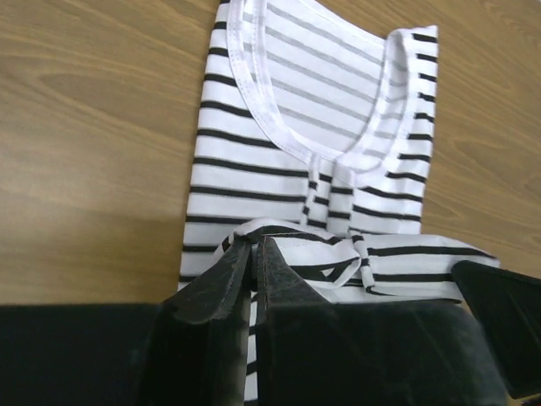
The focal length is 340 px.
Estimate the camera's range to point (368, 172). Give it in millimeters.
286
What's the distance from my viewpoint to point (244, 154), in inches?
9.3
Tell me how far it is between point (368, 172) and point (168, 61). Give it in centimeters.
17.5
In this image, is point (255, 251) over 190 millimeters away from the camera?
no
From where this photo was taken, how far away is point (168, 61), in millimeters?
219
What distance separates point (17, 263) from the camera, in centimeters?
17.8
